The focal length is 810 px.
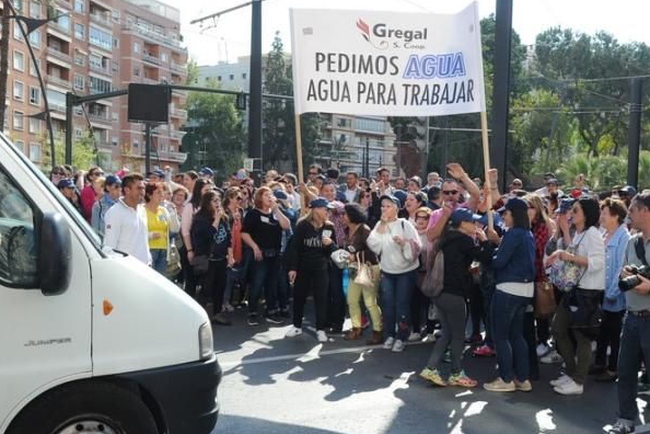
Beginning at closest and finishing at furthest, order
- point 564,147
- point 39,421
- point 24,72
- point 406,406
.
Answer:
point 39,421
point 406,406
point 564,147
point 24,72

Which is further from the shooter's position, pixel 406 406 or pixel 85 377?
pixel 406 406

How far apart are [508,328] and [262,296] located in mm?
5485

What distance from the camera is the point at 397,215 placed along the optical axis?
10036 mm

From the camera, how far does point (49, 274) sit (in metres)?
3.94

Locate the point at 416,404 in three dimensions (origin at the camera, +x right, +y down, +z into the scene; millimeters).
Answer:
(784, 1610, 6839)

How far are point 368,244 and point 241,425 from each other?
3.76m

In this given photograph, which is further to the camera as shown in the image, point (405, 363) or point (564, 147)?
point (564, 147)

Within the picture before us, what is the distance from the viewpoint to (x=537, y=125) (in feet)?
195

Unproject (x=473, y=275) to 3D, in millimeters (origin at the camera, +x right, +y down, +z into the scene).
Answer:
(1595, 628, 8610)

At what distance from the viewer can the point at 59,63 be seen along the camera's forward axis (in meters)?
79.8

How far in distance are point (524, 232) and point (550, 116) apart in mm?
54307

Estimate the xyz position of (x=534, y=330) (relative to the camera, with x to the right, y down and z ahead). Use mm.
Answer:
(2165, 1168, 8201)

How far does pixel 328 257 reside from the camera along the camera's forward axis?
1048cm

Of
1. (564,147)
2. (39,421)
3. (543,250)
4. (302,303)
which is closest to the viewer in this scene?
(39,421)

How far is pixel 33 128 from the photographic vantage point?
7391cm

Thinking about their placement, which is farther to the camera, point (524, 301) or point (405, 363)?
point (405, 363)

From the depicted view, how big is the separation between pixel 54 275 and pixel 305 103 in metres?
5.95

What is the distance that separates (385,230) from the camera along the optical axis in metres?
9.29

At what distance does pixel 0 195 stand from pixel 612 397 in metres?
5.59

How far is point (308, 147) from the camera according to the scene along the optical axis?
254ft

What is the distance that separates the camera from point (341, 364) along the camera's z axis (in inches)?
335

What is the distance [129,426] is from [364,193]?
973 cm
